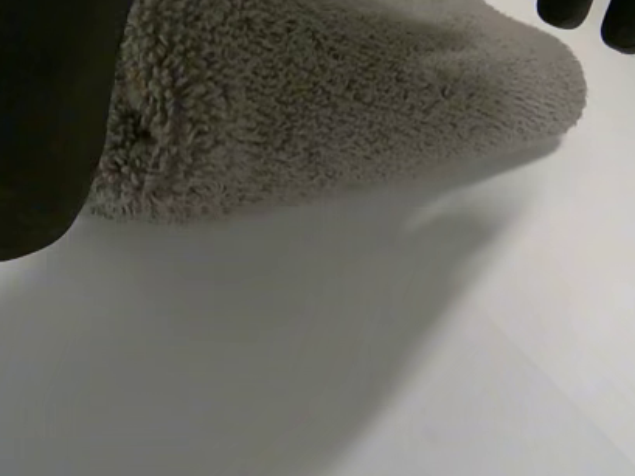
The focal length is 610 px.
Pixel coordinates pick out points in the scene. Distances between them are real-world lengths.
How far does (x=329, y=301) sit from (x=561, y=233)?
105 millimetres

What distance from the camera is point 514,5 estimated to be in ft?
1.391

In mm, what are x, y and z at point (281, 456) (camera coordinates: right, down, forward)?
(-7, 46, 136)

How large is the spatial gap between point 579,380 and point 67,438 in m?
0.138

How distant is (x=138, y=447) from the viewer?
128 mm

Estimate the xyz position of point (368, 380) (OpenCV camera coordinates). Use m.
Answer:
(0.013, 0.035, 0.153)

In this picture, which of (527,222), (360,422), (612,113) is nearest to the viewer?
(360,422)

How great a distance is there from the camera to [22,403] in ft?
0.409

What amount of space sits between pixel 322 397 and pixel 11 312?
68 mm

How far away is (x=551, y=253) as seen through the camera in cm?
20.9

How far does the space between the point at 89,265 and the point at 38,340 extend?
1.9 cm

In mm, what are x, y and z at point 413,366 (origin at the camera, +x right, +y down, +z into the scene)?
(25, 33, 161)

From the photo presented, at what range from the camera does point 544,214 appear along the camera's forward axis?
0.721 feet

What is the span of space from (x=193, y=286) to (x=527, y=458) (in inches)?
3.75

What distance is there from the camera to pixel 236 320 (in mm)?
149

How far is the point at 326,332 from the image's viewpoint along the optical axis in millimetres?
156

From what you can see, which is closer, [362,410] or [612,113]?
[362,410]

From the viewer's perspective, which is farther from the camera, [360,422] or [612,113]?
[612,113]

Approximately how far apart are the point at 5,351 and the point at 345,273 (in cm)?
8.0

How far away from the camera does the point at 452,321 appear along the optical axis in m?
0.174

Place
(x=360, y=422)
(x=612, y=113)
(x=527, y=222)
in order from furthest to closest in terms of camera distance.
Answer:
(x=612, y=113), (x=527, y=222), (x=360, y=422)

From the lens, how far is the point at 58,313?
13.6cm
